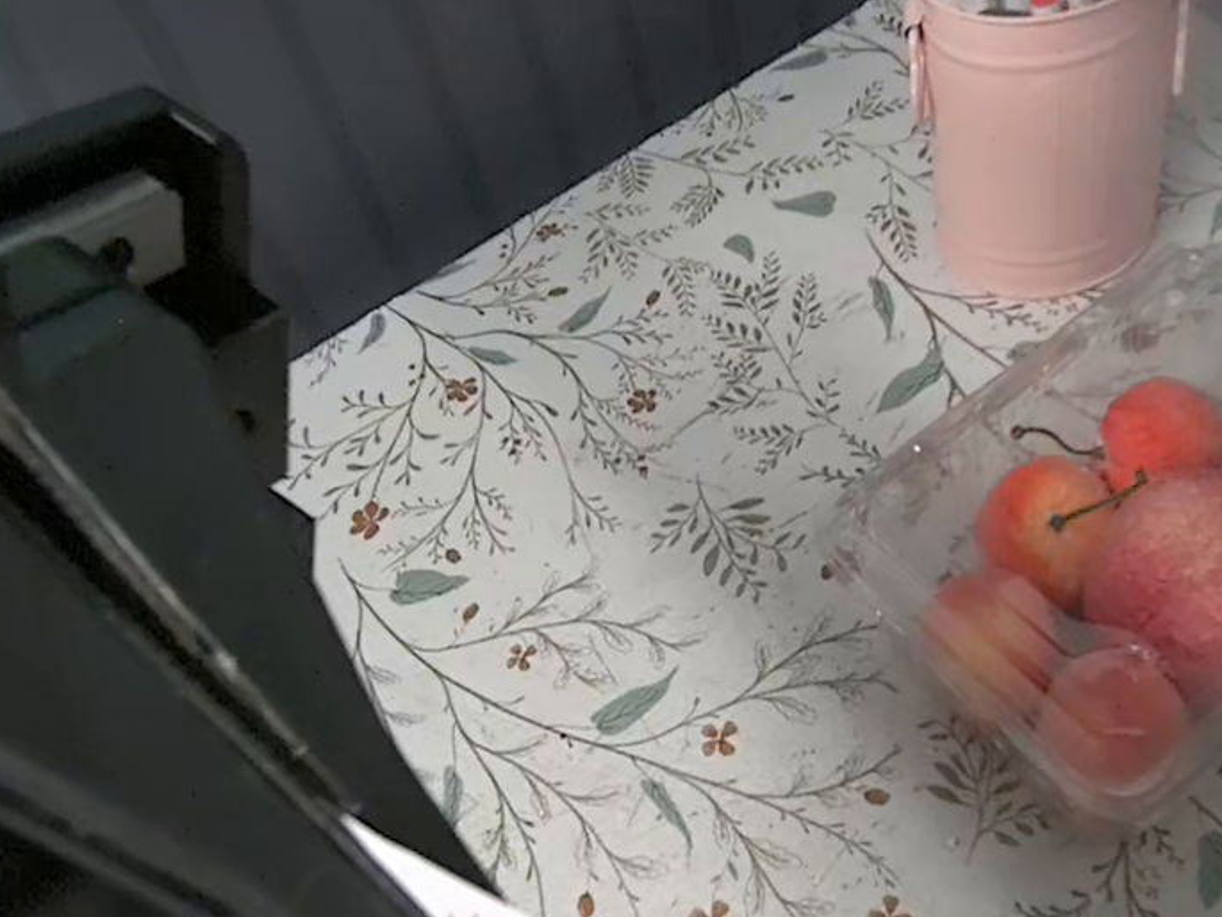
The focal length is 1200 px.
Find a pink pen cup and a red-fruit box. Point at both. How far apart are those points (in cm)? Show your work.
Pink pen cup: at (1044, 97), depth ≈ 43.8 cm
Red-fruit box: at (1164, 512), depth ≈ 34.5 cm
Offset in the image plane ≈ 14.8 cm
Depth offset = 43.8 - 34.5 = 9.3 cm
Straight-line distance = sqrt(offset in the image plane^2 + depth offset^2) = sqrt(14.8^2 + 9.3^2) = 17.5 cm
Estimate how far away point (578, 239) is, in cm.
59.9
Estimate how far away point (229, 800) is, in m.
0.098
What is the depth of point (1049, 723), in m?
0.313
